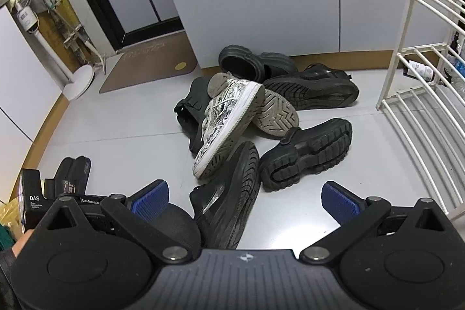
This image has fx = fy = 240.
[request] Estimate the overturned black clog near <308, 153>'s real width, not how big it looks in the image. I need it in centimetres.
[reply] 13.3
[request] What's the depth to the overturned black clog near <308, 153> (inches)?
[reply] 21.9
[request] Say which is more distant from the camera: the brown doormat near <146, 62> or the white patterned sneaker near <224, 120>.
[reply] brown doormat
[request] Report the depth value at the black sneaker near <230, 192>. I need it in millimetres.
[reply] 513
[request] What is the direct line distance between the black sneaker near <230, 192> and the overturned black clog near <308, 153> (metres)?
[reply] 0.202
